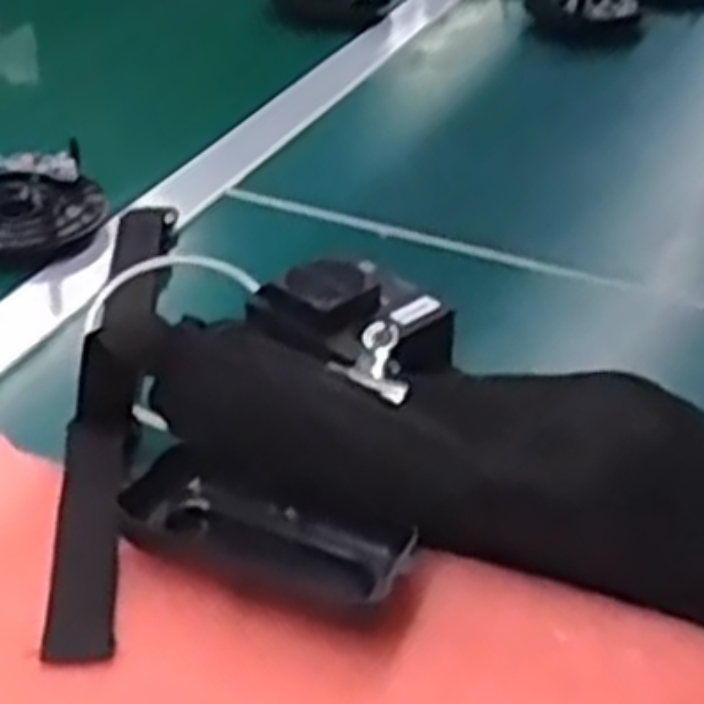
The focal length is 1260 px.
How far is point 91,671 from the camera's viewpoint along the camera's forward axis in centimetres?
44.4

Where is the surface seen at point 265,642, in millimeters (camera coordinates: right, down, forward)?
(-31, 102, 455)

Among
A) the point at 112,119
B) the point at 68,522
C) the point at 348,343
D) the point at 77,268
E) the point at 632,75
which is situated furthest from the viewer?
the point at 112,119

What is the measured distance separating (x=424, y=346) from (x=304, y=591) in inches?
7.82

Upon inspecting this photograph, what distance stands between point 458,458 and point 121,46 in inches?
36.19

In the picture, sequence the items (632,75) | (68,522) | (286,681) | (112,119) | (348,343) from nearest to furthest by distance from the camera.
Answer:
(286,681), (68,522), (348,343), (632,75), (112,119)

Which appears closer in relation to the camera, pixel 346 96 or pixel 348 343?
pixel 348 343

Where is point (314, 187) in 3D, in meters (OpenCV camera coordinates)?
(-0.035, -0.154, 1.171)

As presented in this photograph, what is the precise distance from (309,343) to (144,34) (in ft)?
2.497

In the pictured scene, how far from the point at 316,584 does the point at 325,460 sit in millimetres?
46

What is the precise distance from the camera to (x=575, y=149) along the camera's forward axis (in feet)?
3.581

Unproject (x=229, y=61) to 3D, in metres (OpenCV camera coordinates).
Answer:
(-0.116, -0.274, 1.170)

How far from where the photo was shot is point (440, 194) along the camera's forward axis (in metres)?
1.140

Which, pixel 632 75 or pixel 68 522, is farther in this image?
pixel 632 75

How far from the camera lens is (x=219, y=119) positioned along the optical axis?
1204mm

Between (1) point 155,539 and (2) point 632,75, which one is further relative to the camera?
(2) point 632,75

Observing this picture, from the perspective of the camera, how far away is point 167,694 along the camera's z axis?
1.436ft

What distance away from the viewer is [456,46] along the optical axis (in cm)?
109.4

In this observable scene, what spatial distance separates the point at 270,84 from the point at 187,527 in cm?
70.8

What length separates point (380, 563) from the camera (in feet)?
1.574

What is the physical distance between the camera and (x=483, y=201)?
3.690ft

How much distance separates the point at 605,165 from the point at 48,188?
1.562 ft

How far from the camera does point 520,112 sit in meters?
1.105
